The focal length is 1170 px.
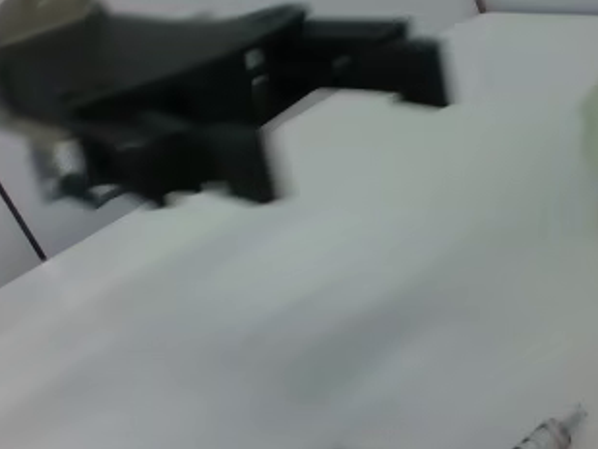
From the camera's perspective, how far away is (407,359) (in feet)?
1.649

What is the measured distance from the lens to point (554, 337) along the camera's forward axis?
1.521 feet

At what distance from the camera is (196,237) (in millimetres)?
764

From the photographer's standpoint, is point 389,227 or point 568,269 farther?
point 389,227

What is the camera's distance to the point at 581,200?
564 millimetres

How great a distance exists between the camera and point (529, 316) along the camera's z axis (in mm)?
489

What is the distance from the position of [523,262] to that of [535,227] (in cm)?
3.4

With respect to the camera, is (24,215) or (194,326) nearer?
(194,326)

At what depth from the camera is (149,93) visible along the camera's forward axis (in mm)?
346

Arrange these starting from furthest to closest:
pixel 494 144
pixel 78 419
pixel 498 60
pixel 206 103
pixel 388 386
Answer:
pixel 498 60
pixel 494 144
pixel 78 419
pixel 388 386
pixel 206 103

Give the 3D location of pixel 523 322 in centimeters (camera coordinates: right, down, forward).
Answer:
(9.4, 4.1, 48.5)

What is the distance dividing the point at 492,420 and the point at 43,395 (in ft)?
0.970

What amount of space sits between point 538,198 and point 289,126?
342 mm

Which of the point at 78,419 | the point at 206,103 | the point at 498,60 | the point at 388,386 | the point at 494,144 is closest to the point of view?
the point at 206,103

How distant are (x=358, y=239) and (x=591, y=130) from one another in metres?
0.174

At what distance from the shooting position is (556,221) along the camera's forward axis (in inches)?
21.81

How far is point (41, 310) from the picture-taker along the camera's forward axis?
771 millimetres

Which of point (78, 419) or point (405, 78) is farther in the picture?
point (78, 419)

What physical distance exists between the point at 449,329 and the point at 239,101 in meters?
0.186

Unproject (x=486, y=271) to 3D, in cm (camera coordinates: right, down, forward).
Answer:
(8.7, 2.2, 54.2)

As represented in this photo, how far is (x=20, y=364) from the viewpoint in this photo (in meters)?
0.701

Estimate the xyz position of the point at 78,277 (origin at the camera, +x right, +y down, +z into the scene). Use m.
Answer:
(-0.146, 0.035, 0.794)

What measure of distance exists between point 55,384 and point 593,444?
0.344 metres
